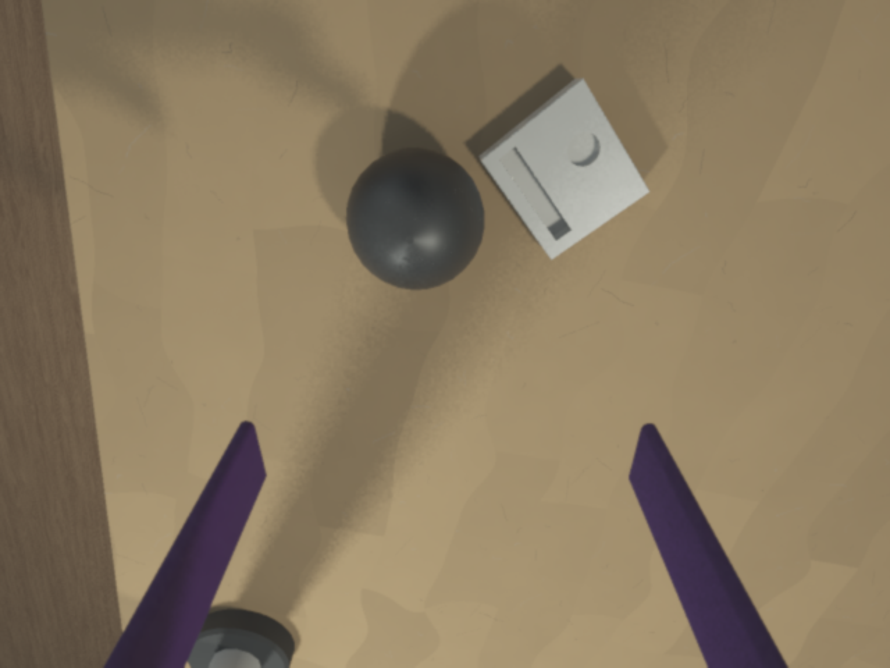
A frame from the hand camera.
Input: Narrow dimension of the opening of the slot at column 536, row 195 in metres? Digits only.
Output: 0.01
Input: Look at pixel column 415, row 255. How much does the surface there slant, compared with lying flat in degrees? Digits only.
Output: 13
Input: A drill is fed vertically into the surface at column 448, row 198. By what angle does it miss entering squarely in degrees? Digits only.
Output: 43
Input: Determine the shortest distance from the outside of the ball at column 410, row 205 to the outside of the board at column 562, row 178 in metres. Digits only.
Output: 0.01
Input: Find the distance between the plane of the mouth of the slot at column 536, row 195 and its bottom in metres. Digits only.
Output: 0.01
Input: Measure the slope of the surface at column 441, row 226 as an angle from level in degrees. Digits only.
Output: 25
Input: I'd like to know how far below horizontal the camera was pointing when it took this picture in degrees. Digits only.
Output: 64
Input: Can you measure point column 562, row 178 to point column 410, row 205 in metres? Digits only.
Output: 0.09
